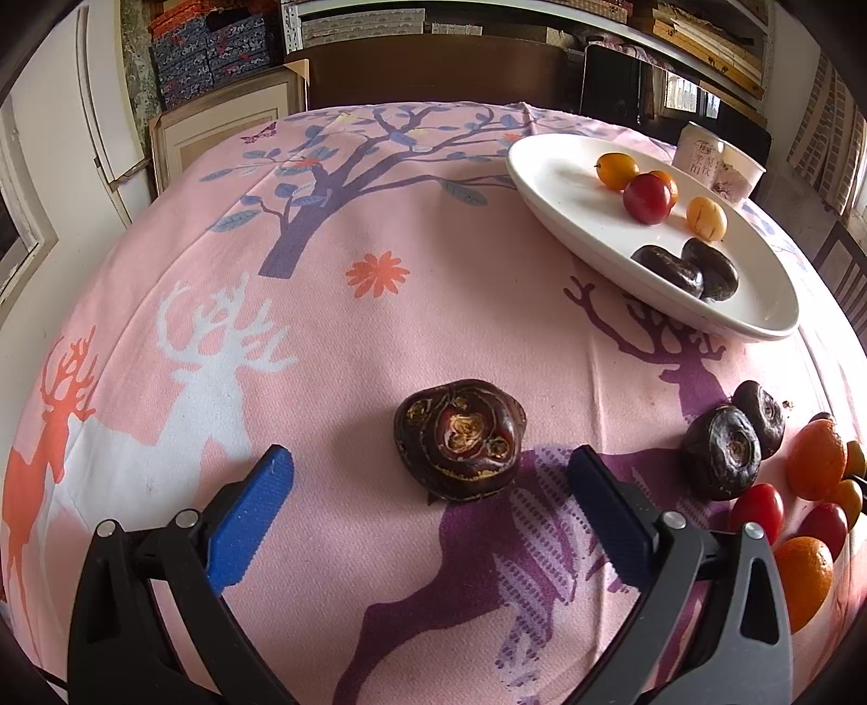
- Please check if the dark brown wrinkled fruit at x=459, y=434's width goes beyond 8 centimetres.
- no
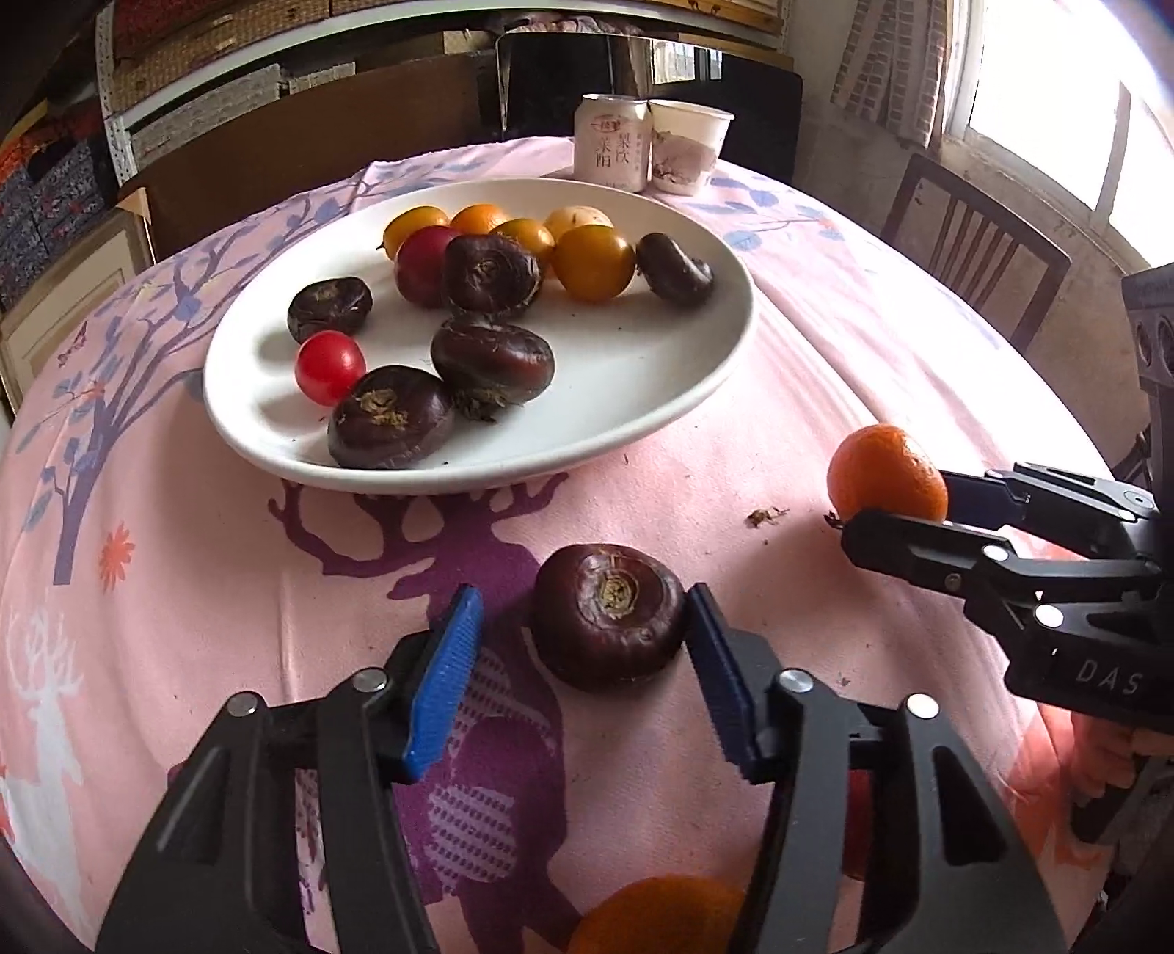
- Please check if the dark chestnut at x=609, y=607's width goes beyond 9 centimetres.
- no
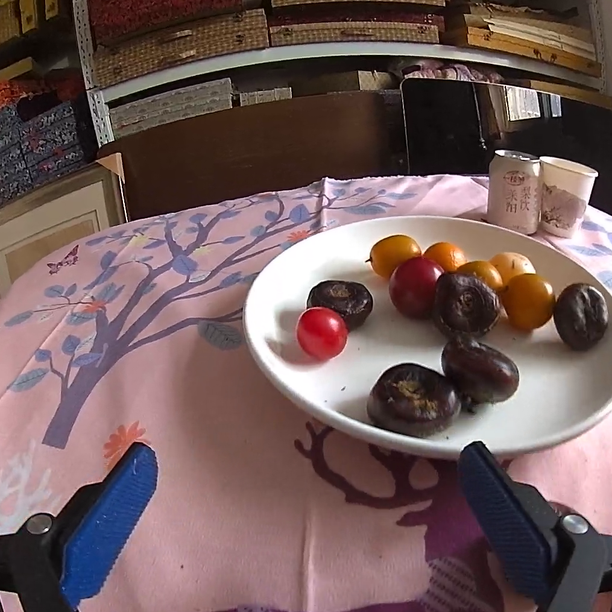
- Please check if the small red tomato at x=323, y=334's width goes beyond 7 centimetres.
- no
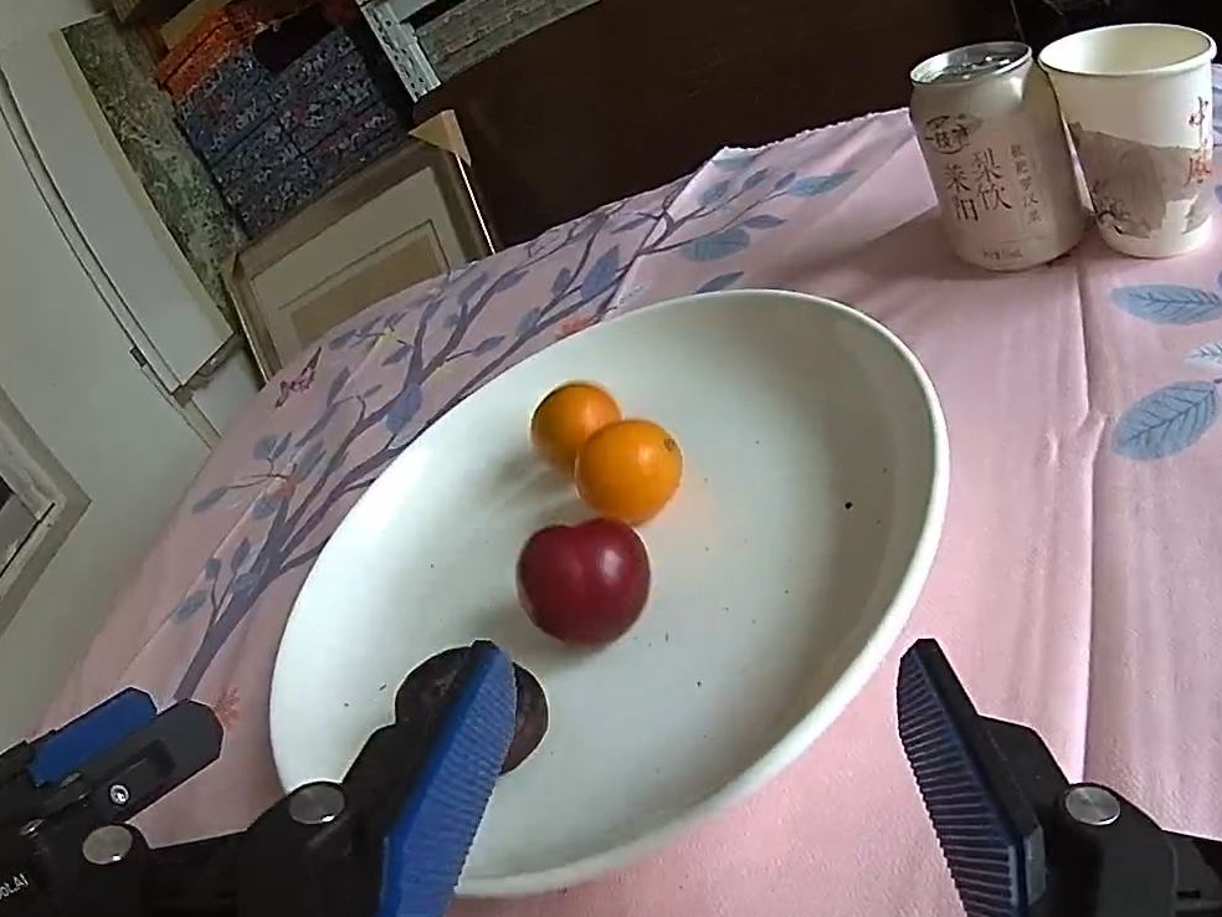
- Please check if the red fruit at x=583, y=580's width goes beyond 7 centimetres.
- no
